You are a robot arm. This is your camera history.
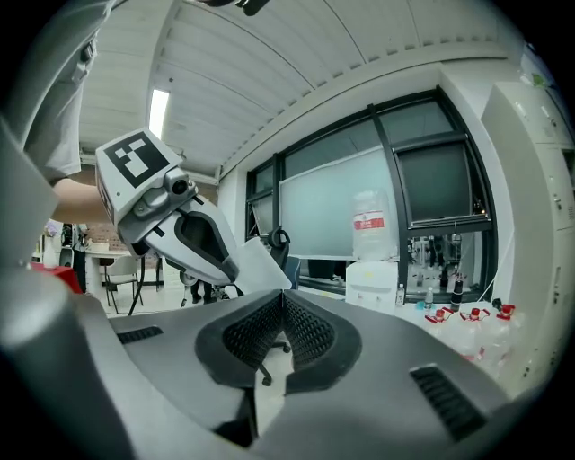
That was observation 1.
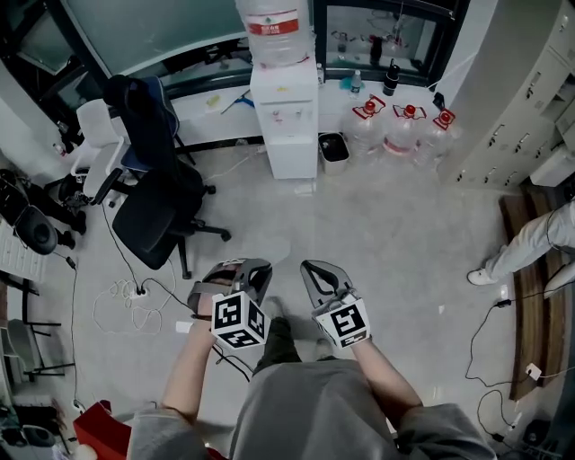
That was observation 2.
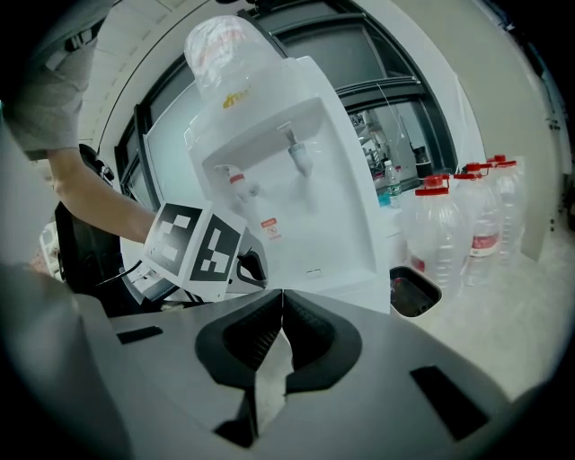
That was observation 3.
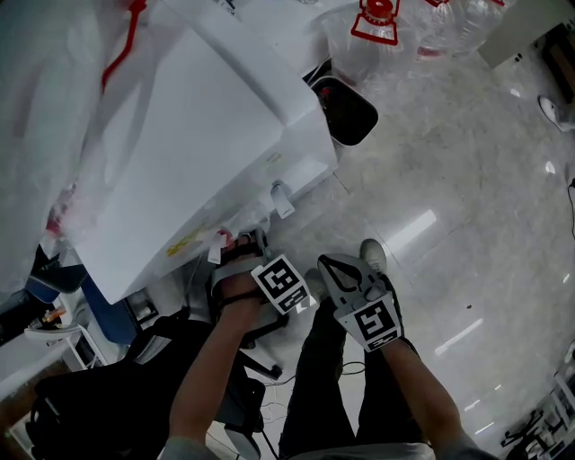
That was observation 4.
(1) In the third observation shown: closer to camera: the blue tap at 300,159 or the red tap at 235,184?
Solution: The blue tap.
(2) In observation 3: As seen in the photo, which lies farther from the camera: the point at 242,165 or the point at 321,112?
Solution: The point at 242,165.
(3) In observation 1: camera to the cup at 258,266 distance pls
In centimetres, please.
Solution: Approx. 15 centimeters.
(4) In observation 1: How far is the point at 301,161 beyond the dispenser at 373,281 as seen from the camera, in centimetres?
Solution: Approx. 145 centimeters.
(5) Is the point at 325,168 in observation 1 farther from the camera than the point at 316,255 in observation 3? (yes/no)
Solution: Yes.
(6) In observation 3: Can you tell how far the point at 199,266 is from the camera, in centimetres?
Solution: Approx. 10 centimeters.
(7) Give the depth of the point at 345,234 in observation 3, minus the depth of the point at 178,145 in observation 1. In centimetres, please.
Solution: -182 centimeters.
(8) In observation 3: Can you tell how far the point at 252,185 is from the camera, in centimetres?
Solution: Approx. 25 centimeters.
